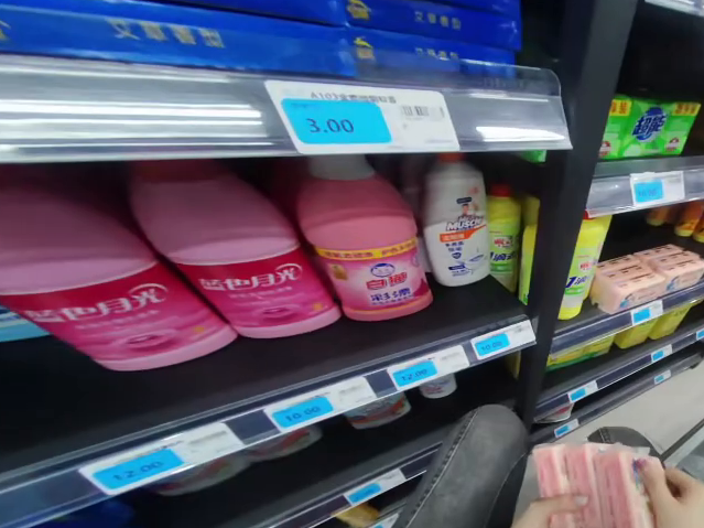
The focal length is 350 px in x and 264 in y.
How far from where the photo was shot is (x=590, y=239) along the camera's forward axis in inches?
14.46

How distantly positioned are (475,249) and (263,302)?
0.738ft

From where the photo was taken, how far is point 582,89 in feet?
0.702

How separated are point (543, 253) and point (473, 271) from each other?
154 millimetres

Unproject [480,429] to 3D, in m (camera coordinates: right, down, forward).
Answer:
(0.141, 0.296, 0.455)

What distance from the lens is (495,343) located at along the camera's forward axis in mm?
400

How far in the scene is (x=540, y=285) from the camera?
0.352m

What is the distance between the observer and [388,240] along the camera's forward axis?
377 millimetres

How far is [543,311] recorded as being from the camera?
373mm

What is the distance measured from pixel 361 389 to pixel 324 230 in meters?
0.200

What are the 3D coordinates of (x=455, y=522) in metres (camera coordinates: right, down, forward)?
(0.079, 0.360, 0.344)

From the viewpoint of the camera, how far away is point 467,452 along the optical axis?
1.391ft

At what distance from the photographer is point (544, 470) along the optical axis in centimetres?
28.1

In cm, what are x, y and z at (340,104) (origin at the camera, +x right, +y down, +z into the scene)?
(-0.1, -10.1, 22.1)

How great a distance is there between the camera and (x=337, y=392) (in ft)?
1.286

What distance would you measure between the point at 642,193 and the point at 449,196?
0.657ft
